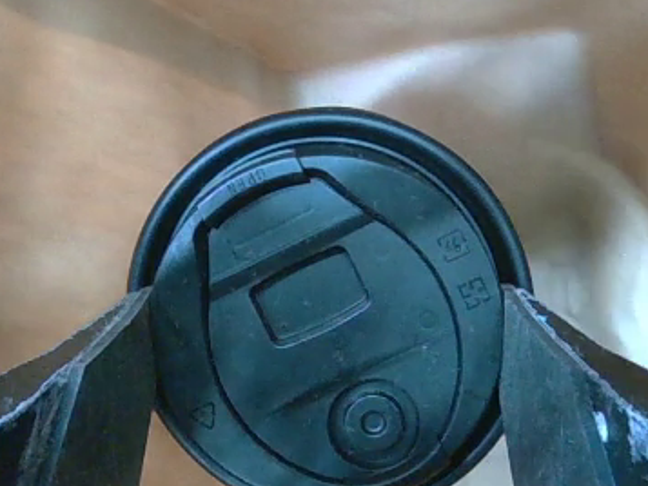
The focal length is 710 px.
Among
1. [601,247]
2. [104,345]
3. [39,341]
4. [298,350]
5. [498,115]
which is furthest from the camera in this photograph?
[498,115]

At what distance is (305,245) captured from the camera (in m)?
0.142

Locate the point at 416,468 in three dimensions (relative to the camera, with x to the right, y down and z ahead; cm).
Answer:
(1.8, 4.5, 14.2)

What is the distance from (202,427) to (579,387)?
0.254ft

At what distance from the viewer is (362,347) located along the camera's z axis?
141 mm

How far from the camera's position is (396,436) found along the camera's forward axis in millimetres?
142

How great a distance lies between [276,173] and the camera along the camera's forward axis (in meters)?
0.141

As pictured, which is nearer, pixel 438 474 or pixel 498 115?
pixel 438 474

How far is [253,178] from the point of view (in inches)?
5.55

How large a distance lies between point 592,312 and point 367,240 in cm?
17.9

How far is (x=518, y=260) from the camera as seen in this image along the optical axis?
144mm

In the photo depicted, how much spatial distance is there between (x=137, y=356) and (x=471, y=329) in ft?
0.207

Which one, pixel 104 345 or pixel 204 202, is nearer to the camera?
pixel 104 345

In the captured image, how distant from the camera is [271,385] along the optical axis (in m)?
0.142

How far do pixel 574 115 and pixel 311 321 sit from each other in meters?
0.187

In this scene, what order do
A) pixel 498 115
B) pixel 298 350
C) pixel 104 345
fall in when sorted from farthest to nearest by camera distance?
1. pixel 498 115
2. pixel 298 350
3. pixel 104 345

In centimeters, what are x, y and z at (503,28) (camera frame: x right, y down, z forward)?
(7.6, -9.1, 29.5)

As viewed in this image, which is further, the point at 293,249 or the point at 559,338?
the point at 293,249

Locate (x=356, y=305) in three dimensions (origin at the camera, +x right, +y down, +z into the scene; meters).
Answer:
(0.006, 0.012, 0.141)

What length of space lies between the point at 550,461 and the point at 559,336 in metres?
0.019

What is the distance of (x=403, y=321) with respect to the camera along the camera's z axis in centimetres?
14.0

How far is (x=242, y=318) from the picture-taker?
0.465 ft
